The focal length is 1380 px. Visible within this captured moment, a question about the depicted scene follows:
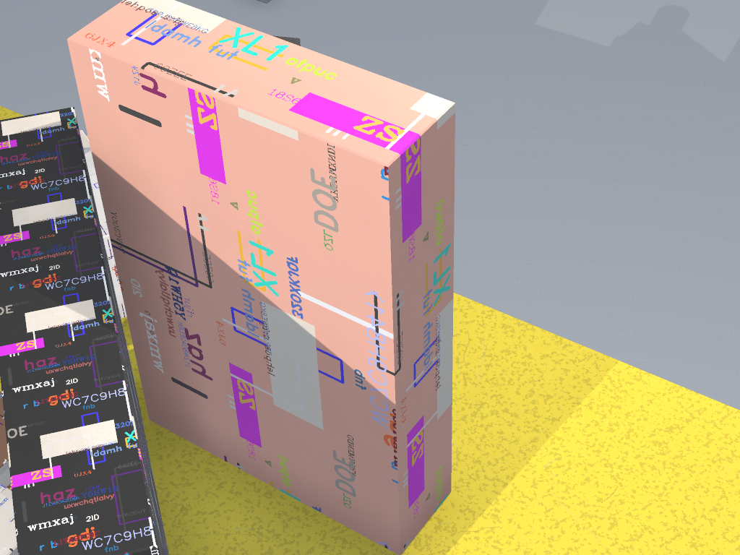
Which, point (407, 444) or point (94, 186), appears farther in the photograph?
point (94, 186)

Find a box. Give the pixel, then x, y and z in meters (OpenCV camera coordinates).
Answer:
(280, 256), at (-0.044, -0.011, 0.688)

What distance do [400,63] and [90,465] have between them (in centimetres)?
207.3

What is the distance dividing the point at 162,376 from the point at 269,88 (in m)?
0.25

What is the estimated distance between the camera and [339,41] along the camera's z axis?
2642mm

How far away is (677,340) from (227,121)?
1.49 metres

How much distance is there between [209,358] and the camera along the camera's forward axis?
788 mm

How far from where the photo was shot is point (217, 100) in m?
0.64

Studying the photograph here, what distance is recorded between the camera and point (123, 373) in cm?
60.8

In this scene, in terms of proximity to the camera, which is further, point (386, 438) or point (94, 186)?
point (94, 186)

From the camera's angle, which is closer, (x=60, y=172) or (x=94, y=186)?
(x=60, y=172)

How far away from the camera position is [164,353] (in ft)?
2.67

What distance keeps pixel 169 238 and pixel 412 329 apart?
0.14m

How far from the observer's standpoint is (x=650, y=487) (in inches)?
32.55

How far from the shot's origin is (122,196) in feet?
2.43

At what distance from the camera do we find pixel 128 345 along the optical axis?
3.045 feet

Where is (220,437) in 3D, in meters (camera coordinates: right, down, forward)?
(-0.090, 0.097, 0.837)

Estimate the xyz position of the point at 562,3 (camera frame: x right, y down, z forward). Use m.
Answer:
(0.377, -0.536, 2.712)
